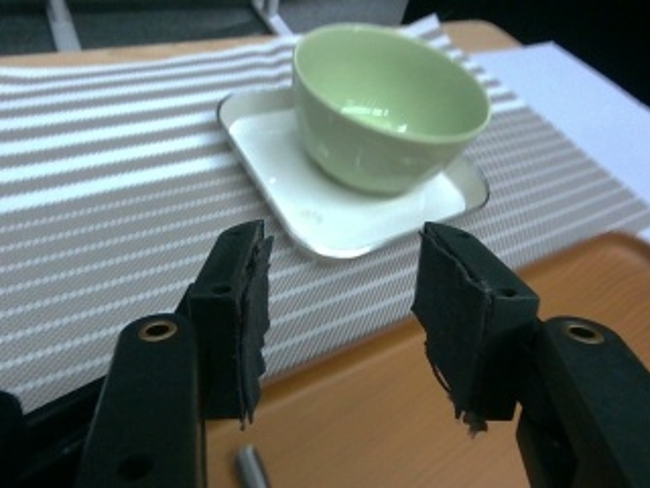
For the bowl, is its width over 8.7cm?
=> Yes.
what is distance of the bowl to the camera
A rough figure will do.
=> The estimated depth of the bowl from the camera is 32cm.
